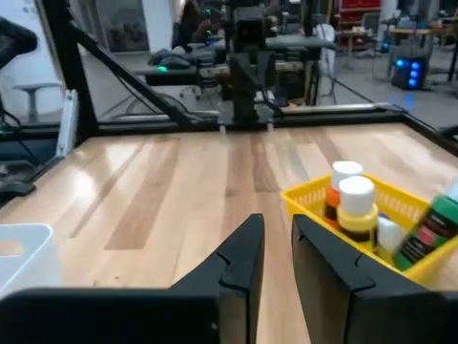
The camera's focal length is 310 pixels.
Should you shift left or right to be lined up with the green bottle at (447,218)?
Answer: right
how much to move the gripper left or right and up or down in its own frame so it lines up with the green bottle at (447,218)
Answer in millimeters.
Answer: right by 158, down by 73
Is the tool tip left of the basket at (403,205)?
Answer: yep
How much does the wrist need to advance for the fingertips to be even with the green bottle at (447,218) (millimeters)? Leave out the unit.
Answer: 137
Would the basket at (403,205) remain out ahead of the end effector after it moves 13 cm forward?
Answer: yep
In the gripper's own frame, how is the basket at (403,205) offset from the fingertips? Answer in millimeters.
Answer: right by 153, down by 92, forward by 199
